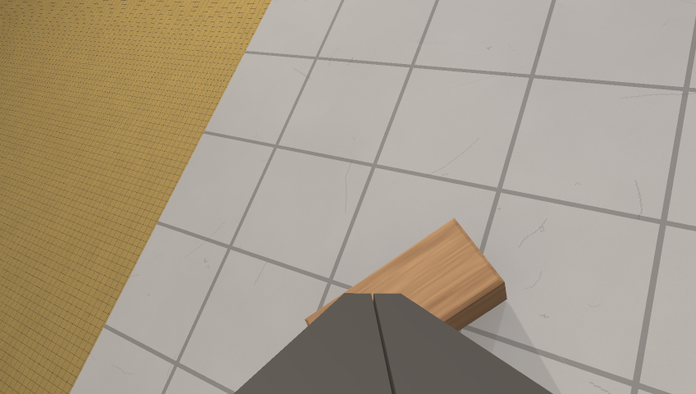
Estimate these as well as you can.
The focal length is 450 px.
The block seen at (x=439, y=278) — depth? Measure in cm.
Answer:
Approximately 15.3 cm
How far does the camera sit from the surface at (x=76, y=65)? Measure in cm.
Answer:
Approximately 176.0 cm
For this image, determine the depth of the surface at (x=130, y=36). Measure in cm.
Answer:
Approximately 171.1 cm
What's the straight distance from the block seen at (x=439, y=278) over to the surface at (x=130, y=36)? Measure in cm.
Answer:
Approximately 189.5 cm
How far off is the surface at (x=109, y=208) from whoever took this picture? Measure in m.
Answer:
Approximately 1.371 m
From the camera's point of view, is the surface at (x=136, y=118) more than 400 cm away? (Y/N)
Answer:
N
